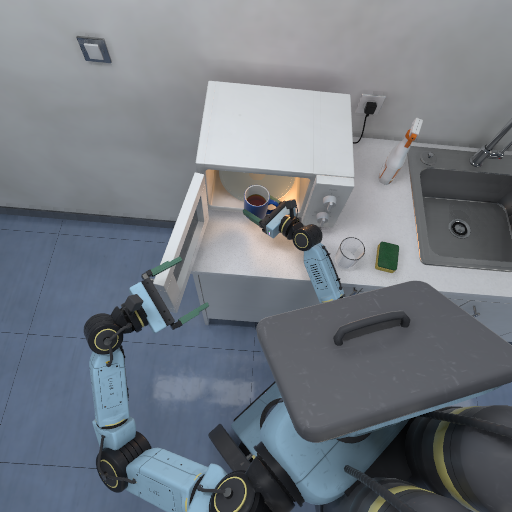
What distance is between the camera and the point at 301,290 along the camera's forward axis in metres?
1.474

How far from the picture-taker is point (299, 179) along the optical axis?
1.360m

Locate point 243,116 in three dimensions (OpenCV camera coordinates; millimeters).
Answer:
(-38, -425, 1172)

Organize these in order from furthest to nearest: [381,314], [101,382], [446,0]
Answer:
[446,0]
[101,382]
[381,314]

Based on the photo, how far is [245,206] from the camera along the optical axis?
1.202 m

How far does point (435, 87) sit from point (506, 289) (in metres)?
0.717

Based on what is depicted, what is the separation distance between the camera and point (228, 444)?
1566 millimetres

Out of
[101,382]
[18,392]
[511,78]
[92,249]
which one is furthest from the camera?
[92,249]

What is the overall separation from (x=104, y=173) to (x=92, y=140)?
0.239 meters

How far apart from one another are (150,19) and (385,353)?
114.7cm

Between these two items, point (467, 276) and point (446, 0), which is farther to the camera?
point (467, 276)

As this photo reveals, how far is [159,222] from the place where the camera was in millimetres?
2256

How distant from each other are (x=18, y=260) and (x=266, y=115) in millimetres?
1762

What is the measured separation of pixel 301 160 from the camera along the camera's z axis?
3.669ft

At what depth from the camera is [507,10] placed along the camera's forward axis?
1.039 meters

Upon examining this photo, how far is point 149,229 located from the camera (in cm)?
230.6

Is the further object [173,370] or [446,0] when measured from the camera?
[173,370]

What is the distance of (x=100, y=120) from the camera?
5.007ft

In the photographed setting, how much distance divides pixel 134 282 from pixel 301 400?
1897 mm

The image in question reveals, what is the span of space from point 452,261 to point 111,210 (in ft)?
5.747

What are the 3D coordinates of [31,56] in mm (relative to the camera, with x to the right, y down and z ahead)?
(-743, -660, 1271)

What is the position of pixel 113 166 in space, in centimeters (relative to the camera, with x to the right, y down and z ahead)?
(-66.8, -41.9, 180.1)

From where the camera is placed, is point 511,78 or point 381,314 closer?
point 381,314
